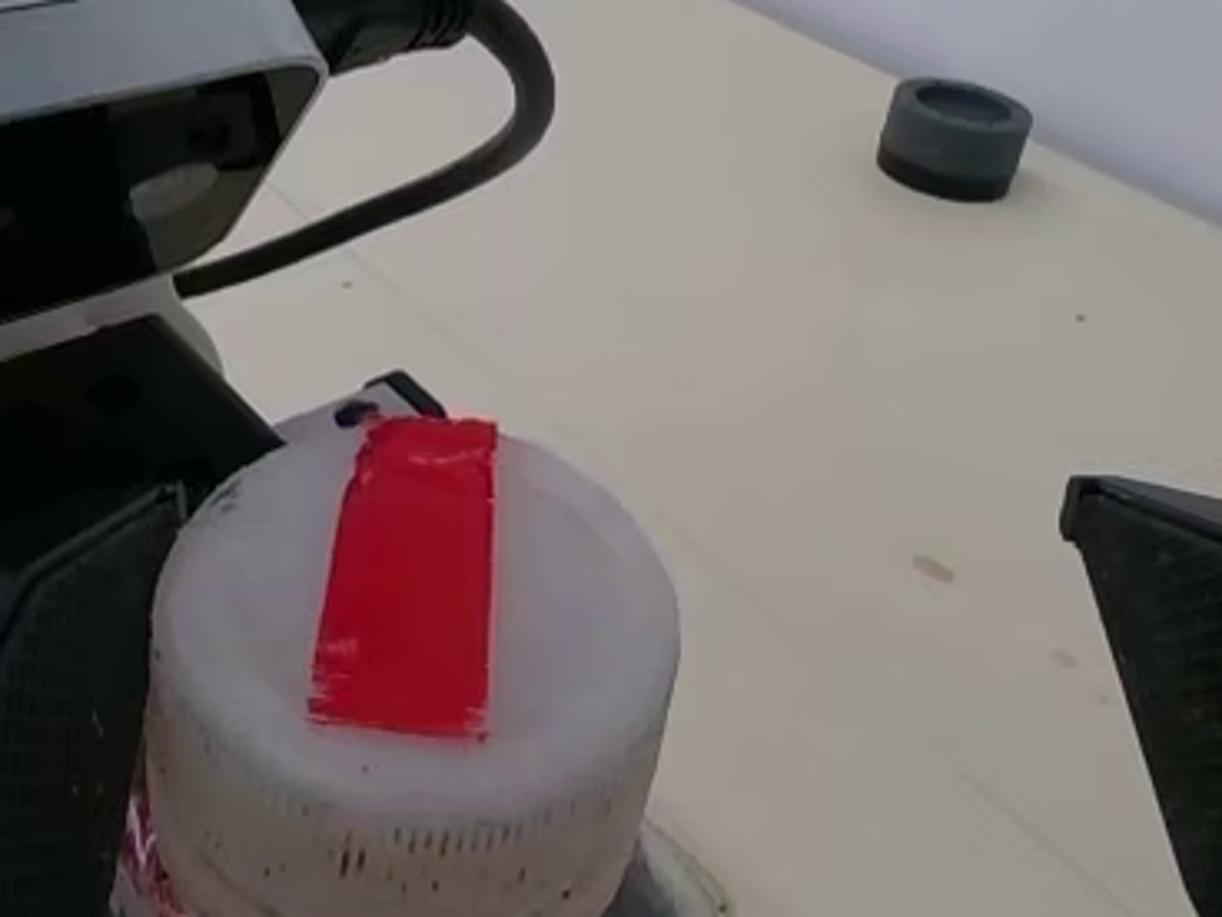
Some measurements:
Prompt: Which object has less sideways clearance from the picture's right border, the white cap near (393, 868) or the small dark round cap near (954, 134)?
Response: the small dark round cap

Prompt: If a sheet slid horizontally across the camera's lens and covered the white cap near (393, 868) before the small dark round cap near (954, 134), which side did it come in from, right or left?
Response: left

